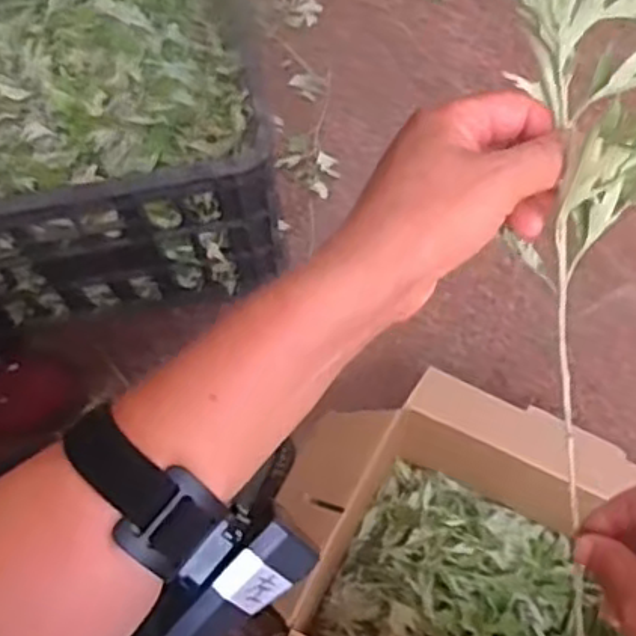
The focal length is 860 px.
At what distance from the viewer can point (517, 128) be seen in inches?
14.10

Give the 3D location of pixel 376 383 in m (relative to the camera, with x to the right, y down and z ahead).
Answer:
(0.059, 0.068, 0.884)

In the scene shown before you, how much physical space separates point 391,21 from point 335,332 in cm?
81.9

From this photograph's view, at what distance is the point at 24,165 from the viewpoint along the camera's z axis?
0.752 metres

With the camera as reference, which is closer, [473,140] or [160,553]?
[160,553]

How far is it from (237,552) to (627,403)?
0.633m

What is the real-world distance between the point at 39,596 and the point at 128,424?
0.070 m

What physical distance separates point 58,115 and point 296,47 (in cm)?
34.7

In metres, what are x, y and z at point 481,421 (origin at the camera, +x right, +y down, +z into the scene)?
(0.138, 0.088, 0.728)

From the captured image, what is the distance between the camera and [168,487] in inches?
12.01

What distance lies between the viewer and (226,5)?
100.5cm

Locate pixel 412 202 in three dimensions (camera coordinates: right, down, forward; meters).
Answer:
(0.034, -0.042, 0.315)

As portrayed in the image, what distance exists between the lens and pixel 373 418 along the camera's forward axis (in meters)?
0.706

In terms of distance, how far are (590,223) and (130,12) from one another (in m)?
0.670

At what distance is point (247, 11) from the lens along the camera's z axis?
3.324ft

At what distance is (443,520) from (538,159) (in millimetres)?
518

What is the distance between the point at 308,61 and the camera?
3.319 ft

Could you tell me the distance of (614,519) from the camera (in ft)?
1.276

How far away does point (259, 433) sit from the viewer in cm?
32.1
